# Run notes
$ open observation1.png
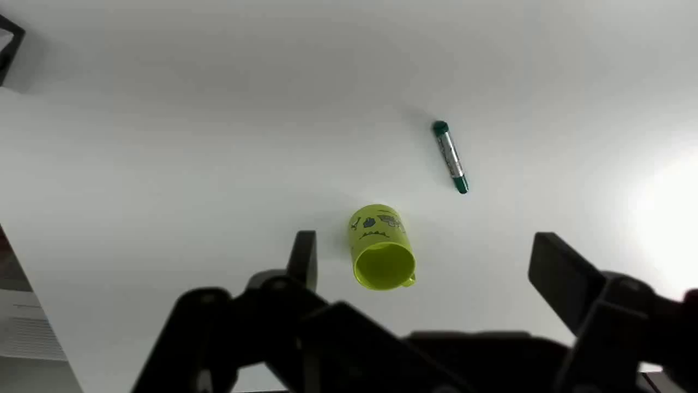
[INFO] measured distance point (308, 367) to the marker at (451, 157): 505 mm.
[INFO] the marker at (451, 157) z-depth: 569 mm.
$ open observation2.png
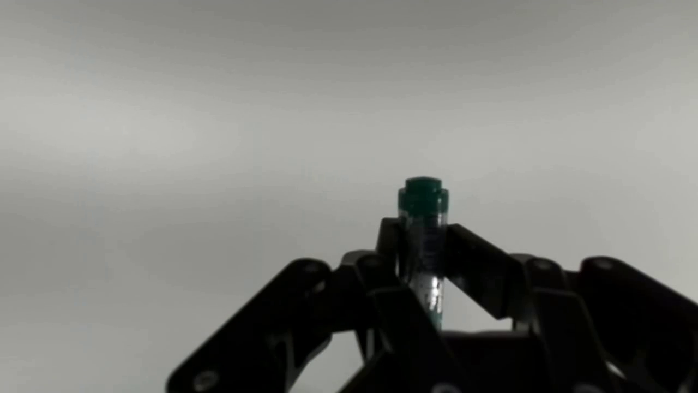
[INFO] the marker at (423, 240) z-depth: 153 mm.
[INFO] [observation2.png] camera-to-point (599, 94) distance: 316 mm.
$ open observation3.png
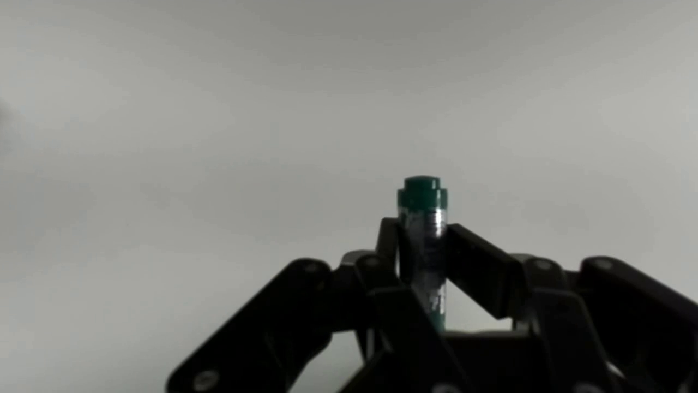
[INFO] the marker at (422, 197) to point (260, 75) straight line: 244 mm.
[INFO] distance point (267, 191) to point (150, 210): 98 mm.
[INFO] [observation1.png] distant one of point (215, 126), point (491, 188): Point (491, 188).
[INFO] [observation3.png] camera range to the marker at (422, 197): 153 mm.
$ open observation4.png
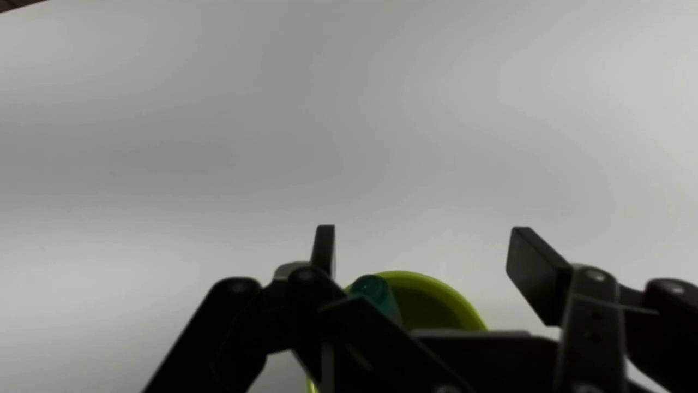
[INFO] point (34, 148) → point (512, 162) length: 396 mm.
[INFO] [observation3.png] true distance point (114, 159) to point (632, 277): 366 mm.
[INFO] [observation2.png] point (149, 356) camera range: 306 mm.
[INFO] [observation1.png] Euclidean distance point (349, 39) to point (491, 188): 309 mm.
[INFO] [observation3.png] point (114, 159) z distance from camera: 341 mm.
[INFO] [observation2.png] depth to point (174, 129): 338 mm.
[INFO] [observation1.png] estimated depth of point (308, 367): 98 mm.
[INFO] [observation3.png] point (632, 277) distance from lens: 113 mm.
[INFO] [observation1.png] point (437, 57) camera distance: 502 mm.
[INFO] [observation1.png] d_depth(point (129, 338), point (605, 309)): 617 mm.
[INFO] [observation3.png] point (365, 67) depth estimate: 335 mm.
